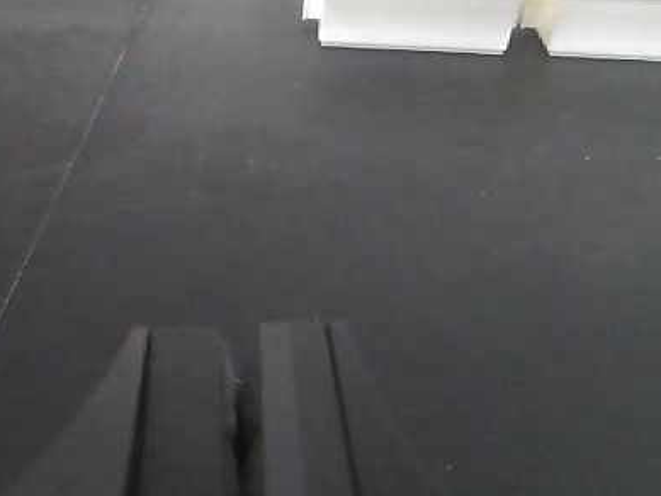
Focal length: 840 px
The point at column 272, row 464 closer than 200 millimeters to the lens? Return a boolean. true
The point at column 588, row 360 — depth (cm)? 35.5 centimeters
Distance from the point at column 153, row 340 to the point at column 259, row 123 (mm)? 389 millimeters
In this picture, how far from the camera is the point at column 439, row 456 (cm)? 30.8 centimeters
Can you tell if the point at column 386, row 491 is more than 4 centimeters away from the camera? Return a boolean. true
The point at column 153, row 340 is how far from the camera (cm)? 10.9 centimeters
